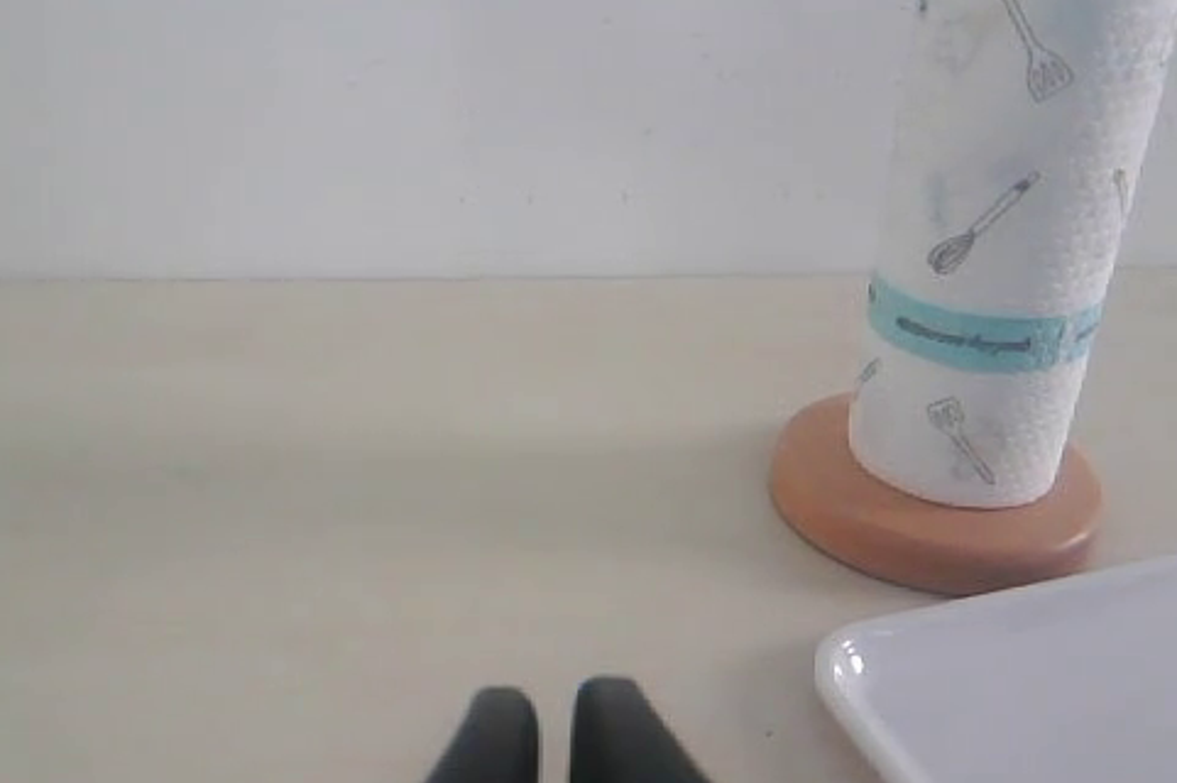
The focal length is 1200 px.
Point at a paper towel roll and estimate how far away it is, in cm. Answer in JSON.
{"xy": [1038, 67], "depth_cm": 34.9}
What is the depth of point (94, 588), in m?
0.428
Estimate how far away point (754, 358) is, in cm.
60.5
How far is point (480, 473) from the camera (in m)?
0.502
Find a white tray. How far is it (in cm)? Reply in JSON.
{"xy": [1109, 742], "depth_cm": 37.8}
